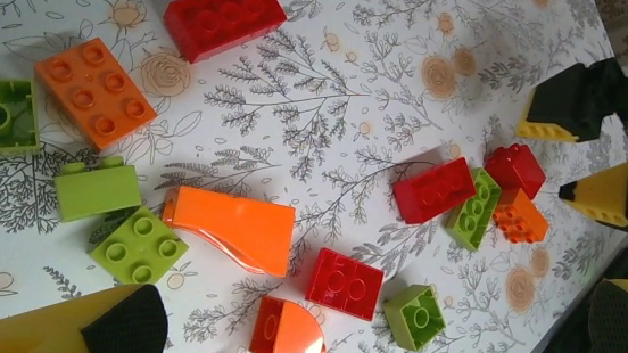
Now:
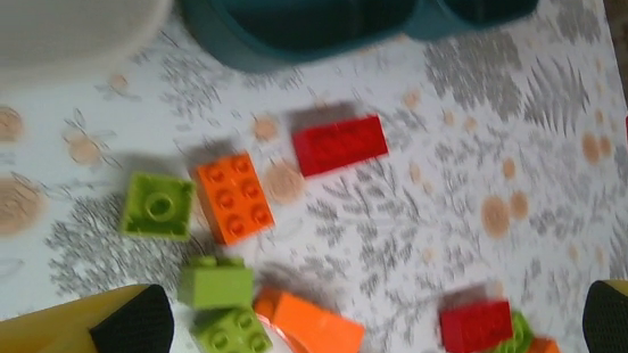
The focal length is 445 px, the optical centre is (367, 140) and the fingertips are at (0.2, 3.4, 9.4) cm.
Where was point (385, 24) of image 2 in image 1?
out of view
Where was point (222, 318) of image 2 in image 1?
[115, 228]
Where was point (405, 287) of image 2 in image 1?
[346, 165]
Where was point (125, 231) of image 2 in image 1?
out of view
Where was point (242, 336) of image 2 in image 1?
[145, 243]
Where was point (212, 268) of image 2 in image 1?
[80, 174]
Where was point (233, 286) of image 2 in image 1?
[115, 190]
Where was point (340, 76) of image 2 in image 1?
out of view
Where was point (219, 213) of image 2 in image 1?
[78, 114]
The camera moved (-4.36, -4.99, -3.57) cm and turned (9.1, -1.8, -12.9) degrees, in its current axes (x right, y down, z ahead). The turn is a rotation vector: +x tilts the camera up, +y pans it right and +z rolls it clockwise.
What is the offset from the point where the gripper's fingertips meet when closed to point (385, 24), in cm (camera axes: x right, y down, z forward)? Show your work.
In image 1: out of view, so can't triangulate
Depth by eye ~ 32.6 cm
Right of the camera = (x - centre x) * depth / focal length = (385 - 367) * 32.6 / 445 = 1.3 cm
Down from the camera = (y - centre y) * depth / focal length = (24 - 140) * 32.6 / 445 = -8.5 cm
From the fingertips = (right, down, depth) - fingertips = (1.3, -8.5, 32.6) - (0.2, 3.4, 9.4) = (1.1, -11.9, 23.2) cm
Would closing now pinch that exact spot? no
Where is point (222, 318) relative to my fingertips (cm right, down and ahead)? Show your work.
In image 1: (115, 228)
Lens distortion: small
Without the rotation = (115, 228) rotated by (-9.1, 1.8, 12.9) degrees = (103, 242)
Shift in x = 103 - 222 = -119 px
Pixels from centre = 103 - 367 = -264 px
Depth = (focal length * move right - pixels from centre * move ahead) / shift = (445 * (-4.36) - (-264) * (-3.57)) / (-119) = (-1940.2 - 942.48) / (-119) = -2882.68 / (-119) = 24.2 cm
Right of the camera = (x - centre x) * depth / focal length = (222 - 367) * 24.2 / 445 = -7.9 cm
Down from the camera = (y - centre y) * depth / focal length = (318 - 140) * 24.2 / 445 = 9.7 cm
From the fingertips = (right, down, depth) - fingertips = (-7.9, 9.7, 24.2) - (0.2, 3.4, 9.4) = (-8.1, 6.3, 14.8) cm
Would closing now pinch that exact spot? no
